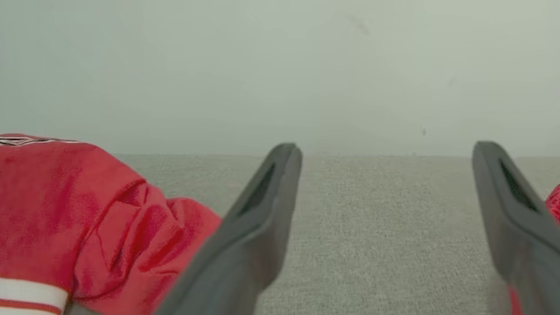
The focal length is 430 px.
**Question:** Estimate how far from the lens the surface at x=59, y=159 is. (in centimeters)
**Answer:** Depth: 27.3 centimeters.

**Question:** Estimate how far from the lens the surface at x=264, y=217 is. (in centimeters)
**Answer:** Depth: 8.4 centimeters.

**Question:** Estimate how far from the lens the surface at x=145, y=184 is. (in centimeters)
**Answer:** Depth: 29.1 centimeters.

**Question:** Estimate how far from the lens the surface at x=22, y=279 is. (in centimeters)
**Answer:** Depth: 23.4 centimeters.

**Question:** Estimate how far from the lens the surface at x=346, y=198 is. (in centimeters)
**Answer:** Depth: 34.7 centimeters.

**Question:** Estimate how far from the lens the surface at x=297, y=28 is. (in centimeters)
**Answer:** Depth: 58.8 centimeters.

